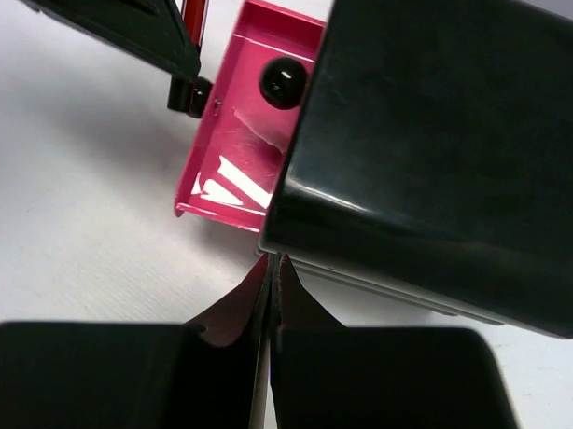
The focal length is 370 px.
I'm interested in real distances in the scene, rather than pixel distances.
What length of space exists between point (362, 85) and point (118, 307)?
0.282 m

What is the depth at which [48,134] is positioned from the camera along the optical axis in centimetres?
34.9

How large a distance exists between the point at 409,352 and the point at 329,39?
7.43 inches

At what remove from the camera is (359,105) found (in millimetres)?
185

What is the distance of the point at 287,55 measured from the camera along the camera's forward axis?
303 millimetres

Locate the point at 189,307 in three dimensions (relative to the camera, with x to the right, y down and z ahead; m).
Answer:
(-0.089, 0.086, 0.336)

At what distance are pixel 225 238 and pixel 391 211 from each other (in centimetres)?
20.6

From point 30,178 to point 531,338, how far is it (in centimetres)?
51.7

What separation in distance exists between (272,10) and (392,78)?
0.464 ft

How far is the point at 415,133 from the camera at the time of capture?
185 mm

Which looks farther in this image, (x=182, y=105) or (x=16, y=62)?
(x=16, y=62)

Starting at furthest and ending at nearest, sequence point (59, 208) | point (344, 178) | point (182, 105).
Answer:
point (59, 208)
point (182, 105)
point (344, 178)

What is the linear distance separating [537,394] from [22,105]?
1.904ft

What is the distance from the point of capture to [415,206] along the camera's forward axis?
0.178 metres

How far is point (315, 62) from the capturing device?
0.189m

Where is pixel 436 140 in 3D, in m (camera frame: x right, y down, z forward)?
(0.077, -0.038, 0.186)

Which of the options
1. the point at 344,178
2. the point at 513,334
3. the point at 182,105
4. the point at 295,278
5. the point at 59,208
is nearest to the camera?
the point at 295,278

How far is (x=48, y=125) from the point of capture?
35.1 cm

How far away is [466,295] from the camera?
0.192 meters

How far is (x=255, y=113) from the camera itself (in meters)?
0.294

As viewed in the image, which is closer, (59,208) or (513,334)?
(59,208)

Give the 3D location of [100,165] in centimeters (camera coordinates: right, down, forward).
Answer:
(-17.8, -4.7, 34.9)
